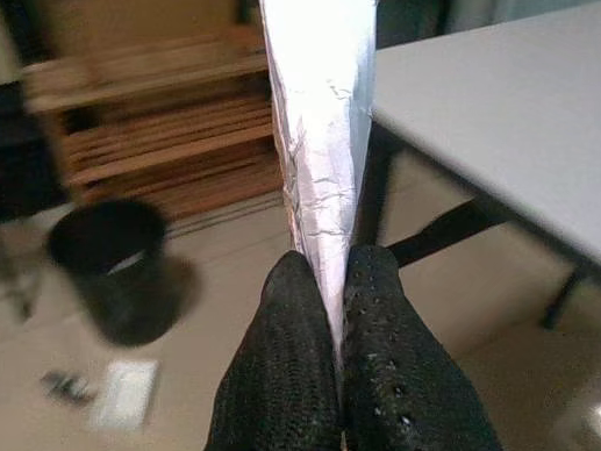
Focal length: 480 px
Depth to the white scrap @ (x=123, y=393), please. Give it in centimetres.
About 92.0 cm from the camera.

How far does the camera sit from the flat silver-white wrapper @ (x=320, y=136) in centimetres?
Maybe 8.7 cm.

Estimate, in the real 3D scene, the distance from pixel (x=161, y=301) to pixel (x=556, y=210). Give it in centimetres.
About 86.5 cm.

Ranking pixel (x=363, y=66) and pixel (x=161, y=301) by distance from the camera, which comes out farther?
That would be pixel (x=161, y=301).

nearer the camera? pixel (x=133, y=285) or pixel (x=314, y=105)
Pixel (x=314, y=105), I think.

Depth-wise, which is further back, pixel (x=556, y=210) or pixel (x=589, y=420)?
Pixel (x=589, y=420).

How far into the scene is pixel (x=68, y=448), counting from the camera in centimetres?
Its depth is about 85.6 cm.

